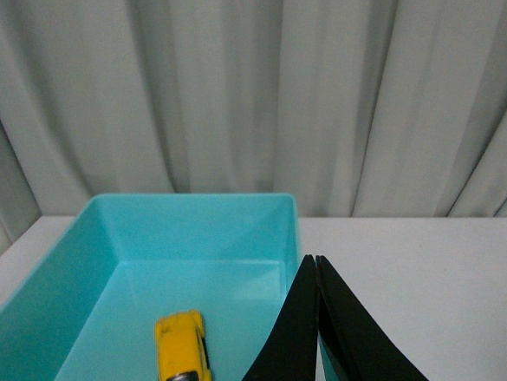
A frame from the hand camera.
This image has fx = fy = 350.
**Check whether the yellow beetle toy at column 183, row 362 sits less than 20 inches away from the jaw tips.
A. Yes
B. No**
A

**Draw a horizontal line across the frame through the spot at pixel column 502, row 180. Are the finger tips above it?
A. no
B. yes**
A

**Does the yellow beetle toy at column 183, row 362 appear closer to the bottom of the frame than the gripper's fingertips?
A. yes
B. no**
A

